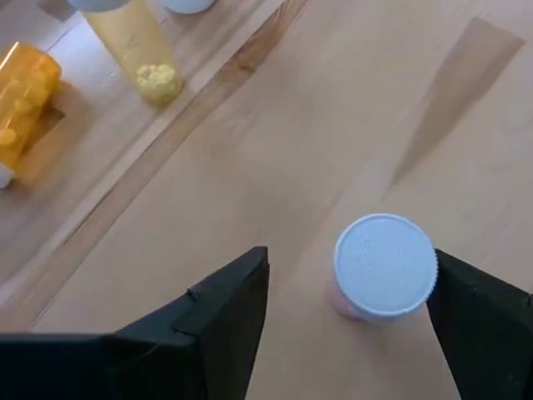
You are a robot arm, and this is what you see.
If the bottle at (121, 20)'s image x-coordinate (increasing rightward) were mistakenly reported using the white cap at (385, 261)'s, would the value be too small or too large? Too large.
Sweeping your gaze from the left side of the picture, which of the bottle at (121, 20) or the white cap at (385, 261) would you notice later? The white cap.
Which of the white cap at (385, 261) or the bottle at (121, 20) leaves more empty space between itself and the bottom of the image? The bottle.
